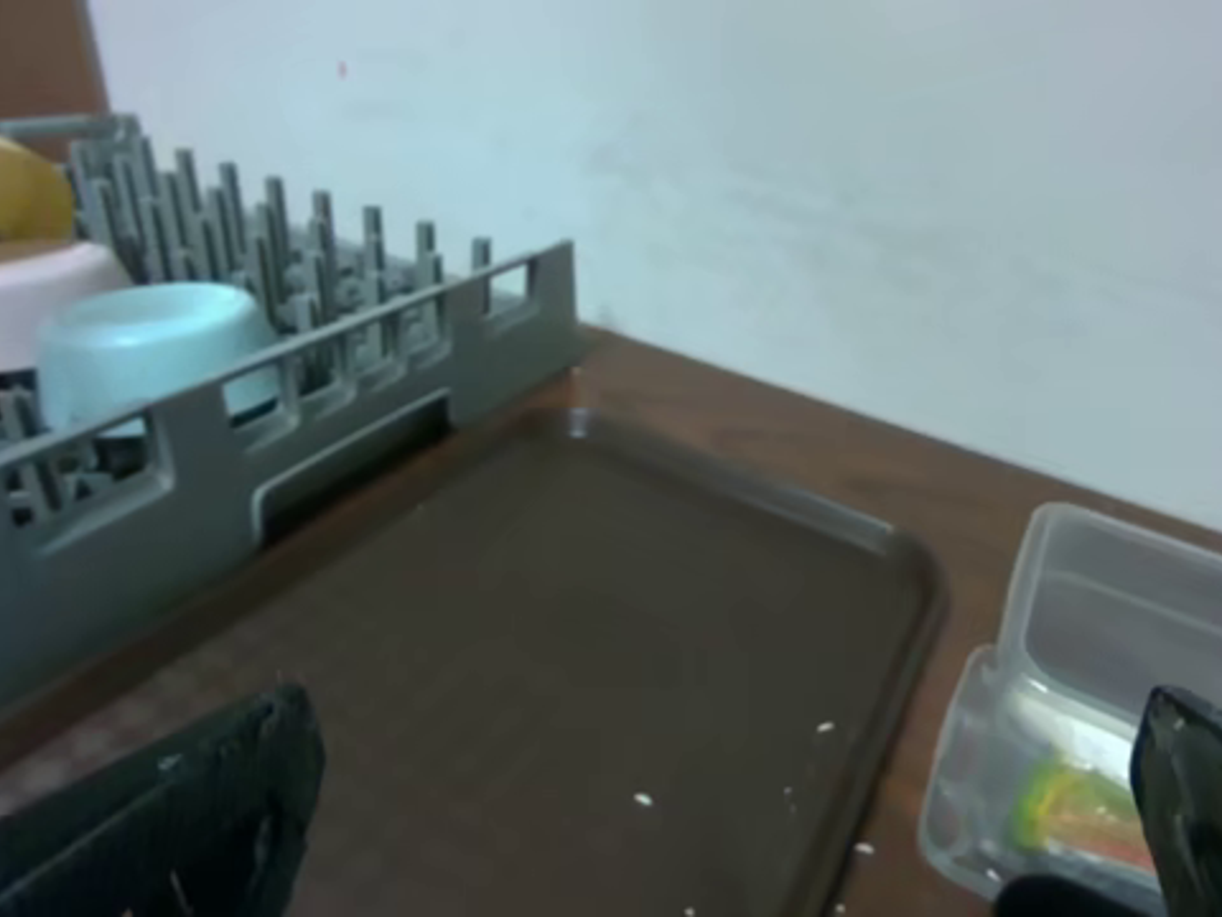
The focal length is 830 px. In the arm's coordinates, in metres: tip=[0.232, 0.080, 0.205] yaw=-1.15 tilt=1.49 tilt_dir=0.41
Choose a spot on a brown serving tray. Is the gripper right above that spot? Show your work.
Brown serving tray: pixel (607, 650)
Where the gripper would land: below the image
Offset right in the image ≈ -0.033 m
Offset up in the image ≈ 0.236 m
Image right, in the arm's axes = (cos(yaw), sin(yaw)) = (cos(-1.15), sin(-1.15)) = (0.408, -0.913)
Image up, in the arm's axes = (-sin(yaw), cos(yaw)) = (0.913, 0.408)
Move = offset right × image right + offset up × image up = -0.033 × (0.408, -0.913) + 0.236 × (0.913, 0.408) = (0.202, 0.126) m
Target = tip + move = (0.232, 0.080) + (0.202, 0.126) = (0.434, 0.206) m
Distance to move = √(0.202² + 0.126²) = 0.238 m
Lined up (within 0.02 m)? 0.238 ≥ 0.02, so no
